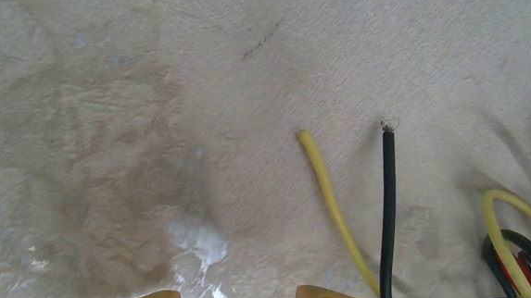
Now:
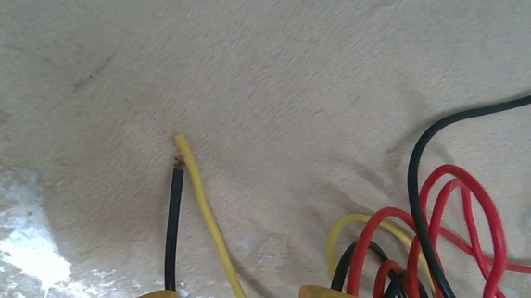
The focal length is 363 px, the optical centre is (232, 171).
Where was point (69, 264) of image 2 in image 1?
[227, 243]
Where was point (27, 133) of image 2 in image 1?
[196, 106]
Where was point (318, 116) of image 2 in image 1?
[467, 82]
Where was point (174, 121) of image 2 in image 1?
[334, 90]
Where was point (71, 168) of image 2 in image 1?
[236, 143]
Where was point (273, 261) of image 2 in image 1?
[415, 236]
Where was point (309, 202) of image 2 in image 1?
[452, 173]
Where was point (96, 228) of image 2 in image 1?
[255, 205]
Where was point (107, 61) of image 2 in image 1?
[275, 27]
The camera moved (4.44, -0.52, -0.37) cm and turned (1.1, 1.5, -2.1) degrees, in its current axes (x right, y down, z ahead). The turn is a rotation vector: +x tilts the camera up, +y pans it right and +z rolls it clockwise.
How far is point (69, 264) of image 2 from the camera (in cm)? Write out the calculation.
Match in image 1: (227, 243)
Lens distortion: small
Without the rotation = (227, 243) rotated by (-1.1, -1.5, 2.1) degrees = (215, 250)
Shift in x = 215 - 69 = 146 px
Pixels from centre = 215 - 232 = -17 px
Depth = (focal length · move right - pixels from centre · move ahead) / shift = (363 · 4.44 - (-17) · (-0.37)) / 146 = (1611.72 - 6.29) / 146 = 1605.43 / 146 = 11.0 cm
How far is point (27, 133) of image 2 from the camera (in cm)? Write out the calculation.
Match in image 1: (196, 106)
Lens distortion: small
Without the rotation = (196, 106) rotated by (-1.1, -1.5, 2.1) degrees = (189, 112)
Shift in x = 189 - 27 = 162 px
Pixels from centre = 189 - 232 = -43 px
Depth = (focal length · move right - pixels from centre · move ahead) / shift = (363 · 4.44 - (-43) · (-0.37)) / 162 = (1611.72 - 15.91) / 162 = 1595.81 / 162 = 9.9 cm
